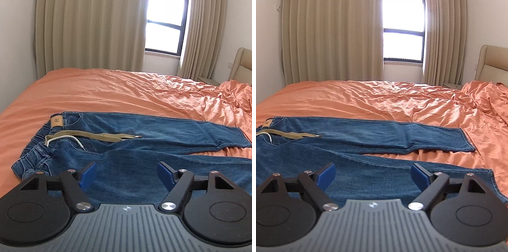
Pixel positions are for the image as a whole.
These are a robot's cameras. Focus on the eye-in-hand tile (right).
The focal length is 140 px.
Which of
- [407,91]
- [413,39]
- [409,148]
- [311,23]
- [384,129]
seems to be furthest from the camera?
[413,39]

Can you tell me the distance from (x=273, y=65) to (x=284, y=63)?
21.5 centimetres

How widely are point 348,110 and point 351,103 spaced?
0.086 meters

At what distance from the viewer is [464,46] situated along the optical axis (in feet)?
5.084

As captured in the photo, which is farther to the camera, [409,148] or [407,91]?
[407,91]

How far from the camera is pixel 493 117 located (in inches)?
28.97

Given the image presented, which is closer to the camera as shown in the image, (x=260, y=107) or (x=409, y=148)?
(x=409, y=148)

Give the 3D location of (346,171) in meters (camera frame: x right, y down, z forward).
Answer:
(-0.097, 0.124, 0.374)

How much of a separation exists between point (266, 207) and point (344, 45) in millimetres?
1841

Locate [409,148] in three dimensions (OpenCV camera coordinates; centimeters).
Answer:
(9.6, 7.8, 48.0)

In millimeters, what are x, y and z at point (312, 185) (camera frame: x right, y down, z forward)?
(-40, 35, 72)

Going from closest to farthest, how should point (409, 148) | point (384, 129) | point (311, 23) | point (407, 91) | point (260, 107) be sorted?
point (409, 148) → point (384, 129) → point (260, 107) → point (407, 91) → point (311, 23)

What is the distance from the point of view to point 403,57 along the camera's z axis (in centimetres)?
184.3

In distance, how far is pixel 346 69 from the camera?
5.454ft

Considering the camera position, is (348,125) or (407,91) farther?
(407,91)

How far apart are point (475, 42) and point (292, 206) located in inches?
82.81

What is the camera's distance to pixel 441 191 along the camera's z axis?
0.235 ft

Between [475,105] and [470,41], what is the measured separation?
4.054 feet

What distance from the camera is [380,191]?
12.92 inches

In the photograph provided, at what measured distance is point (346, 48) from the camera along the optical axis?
60.16 inches

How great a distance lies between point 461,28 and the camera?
4.680ft

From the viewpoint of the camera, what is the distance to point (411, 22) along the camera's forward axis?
5.207 ft

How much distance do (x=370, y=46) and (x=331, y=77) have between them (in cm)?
62.0
